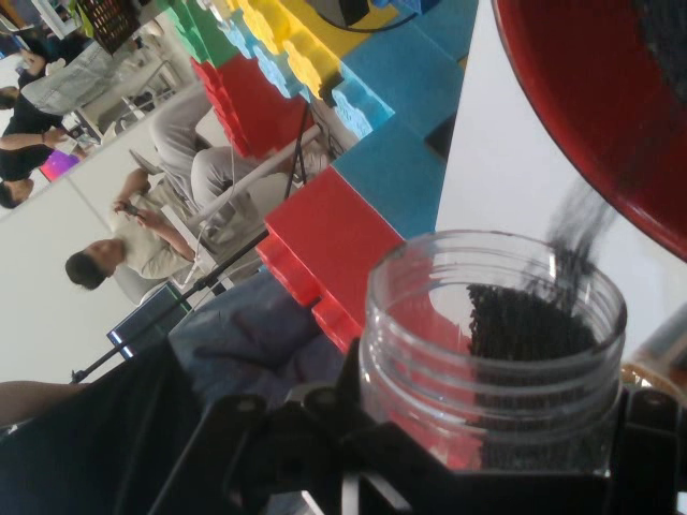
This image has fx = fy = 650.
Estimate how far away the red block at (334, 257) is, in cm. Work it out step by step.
Actual size: about 18.7 cm
Endpoints: (293, 295), (379, 216)
Size in the image = sqrt((379 - 293)^2 + (295 - 216)^2) = 117 px
Depth = focal length * actual size / size in the image = 650 * 18.7 / 117 = 103.9 cm
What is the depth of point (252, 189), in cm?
279.6
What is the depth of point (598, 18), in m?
0.204
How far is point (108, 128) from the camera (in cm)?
409.1
